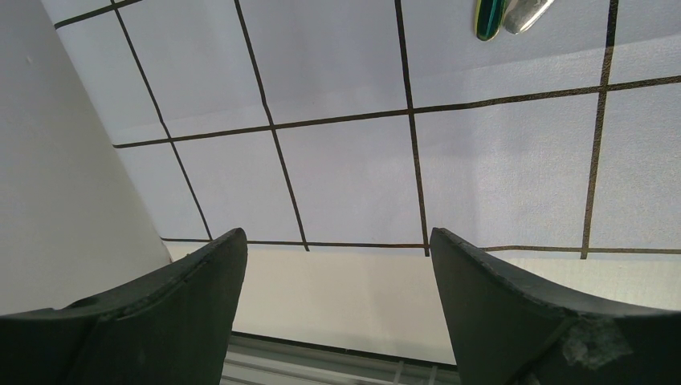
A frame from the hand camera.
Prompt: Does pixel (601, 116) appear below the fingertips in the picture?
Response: Nope

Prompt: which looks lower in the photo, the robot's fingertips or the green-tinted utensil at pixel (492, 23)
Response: The robot's fingertips

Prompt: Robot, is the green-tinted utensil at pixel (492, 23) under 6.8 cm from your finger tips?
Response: Nope

